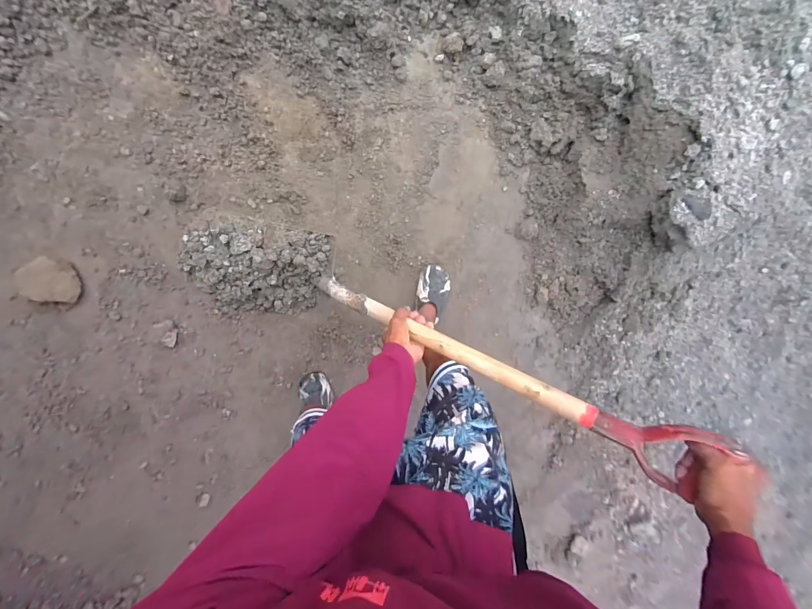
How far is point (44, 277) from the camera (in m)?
1.067
